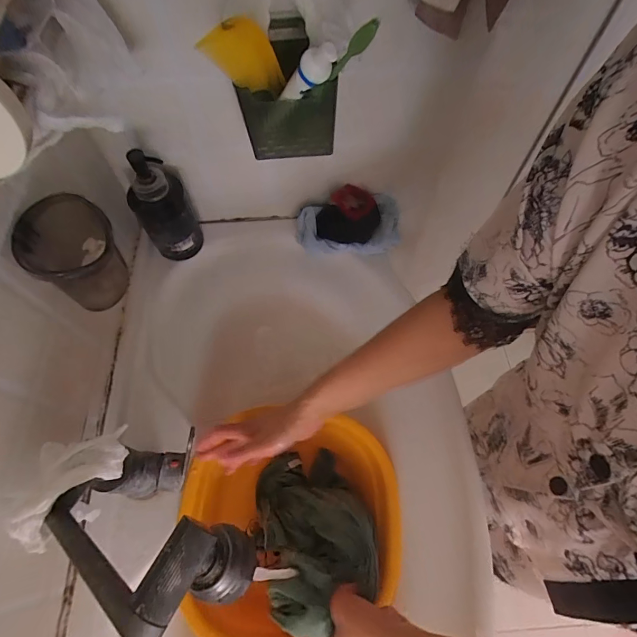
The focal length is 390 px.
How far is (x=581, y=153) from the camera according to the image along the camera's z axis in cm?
23.0

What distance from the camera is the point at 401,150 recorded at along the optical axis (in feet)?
2.053

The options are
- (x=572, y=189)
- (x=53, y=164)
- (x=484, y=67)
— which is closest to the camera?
(x=572, y=189)

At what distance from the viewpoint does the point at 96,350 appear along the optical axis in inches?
19.89

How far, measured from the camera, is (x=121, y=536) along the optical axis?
1.526 ft

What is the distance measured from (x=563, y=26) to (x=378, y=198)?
334 millimetres

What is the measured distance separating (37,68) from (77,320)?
0.267m

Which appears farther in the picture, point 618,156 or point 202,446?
point 202,446

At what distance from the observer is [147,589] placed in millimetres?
226

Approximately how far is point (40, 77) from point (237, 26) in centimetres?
16.9

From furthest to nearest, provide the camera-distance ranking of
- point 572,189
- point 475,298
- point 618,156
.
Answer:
point 475,298 → point 572,189 → point 618,156

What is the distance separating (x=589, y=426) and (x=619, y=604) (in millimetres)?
187

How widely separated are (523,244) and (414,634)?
0.367 metres

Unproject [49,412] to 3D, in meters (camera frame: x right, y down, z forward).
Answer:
(-0.288, 0.100, 0.414)

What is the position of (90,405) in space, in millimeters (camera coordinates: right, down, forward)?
(-285, 108, 482)

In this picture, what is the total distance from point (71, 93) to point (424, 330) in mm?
387

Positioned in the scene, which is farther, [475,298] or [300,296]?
[300,296]

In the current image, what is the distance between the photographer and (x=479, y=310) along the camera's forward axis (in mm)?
373

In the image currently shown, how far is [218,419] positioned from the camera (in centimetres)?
67.4

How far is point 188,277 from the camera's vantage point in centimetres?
63.5

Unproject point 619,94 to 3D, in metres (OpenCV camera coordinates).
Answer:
(0.160, -0.119, 0.205)

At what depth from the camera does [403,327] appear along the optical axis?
0.423 m

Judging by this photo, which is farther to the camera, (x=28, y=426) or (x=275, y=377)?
(x=275, y=377)
